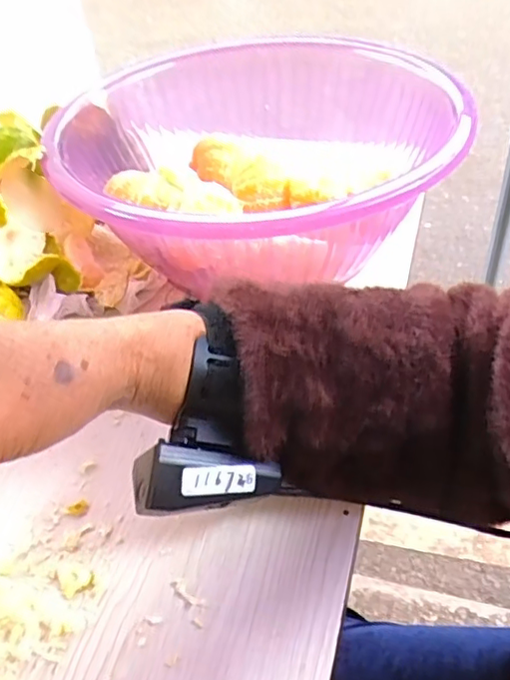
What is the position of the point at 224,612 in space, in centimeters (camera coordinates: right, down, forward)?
(-1.5, 13.7, 28.7)

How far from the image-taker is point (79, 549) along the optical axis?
31.9cm

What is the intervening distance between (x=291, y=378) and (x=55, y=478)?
6.98 inches

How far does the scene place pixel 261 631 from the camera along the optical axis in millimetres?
280

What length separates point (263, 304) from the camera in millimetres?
277

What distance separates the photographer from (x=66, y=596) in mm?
299

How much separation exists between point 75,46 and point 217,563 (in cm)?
53.1

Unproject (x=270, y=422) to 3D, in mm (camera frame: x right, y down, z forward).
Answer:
(7, 38, 266)

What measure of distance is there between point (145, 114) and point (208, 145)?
0.073m

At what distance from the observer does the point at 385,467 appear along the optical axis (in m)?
0.300

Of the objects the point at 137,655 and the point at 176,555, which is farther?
the point at 176,555

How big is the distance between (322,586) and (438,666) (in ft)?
0.939

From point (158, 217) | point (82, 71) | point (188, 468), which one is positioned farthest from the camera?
point (82, 71)

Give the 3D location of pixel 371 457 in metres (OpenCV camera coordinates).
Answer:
(0.060, 0.061, 0.296)

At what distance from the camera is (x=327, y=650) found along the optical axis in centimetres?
26.9

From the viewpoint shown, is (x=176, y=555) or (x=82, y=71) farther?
(x=82, y=71)

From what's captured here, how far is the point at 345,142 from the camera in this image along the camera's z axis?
0.617m

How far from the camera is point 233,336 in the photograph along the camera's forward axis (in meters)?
0.271

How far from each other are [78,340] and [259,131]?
1.462 ft

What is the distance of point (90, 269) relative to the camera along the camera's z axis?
0.461 m

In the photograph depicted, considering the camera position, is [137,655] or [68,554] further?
[68,554]

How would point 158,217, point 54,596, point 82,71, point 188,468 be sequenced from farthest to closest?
point 82,71, point 158,217, point 54,596, point 188,468

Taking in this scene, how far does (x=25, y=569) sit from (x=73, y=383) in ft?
0.461
